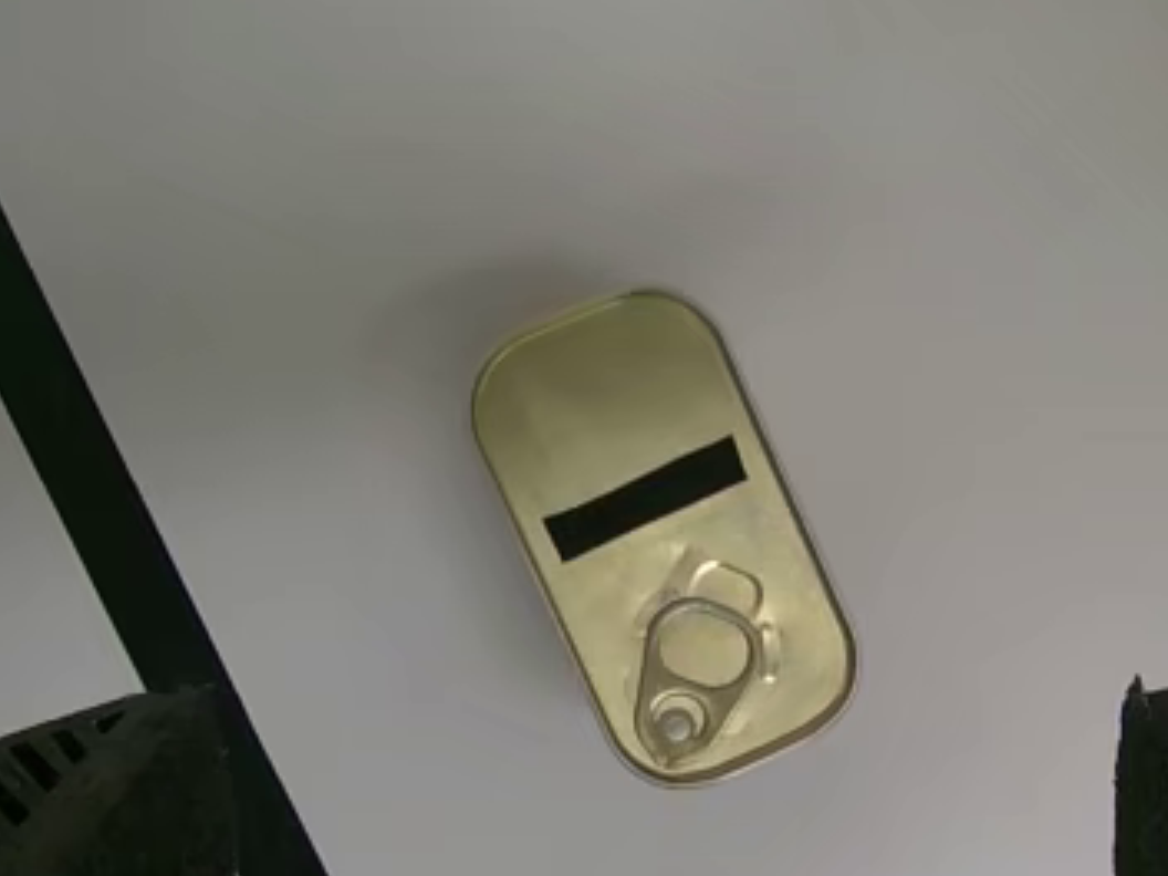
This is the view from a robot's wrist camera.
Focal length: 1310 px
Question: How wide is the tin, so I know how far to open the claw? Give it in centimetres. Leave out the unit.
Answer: 5.5

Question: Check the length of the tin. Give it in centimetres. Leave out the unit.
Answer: 10.0

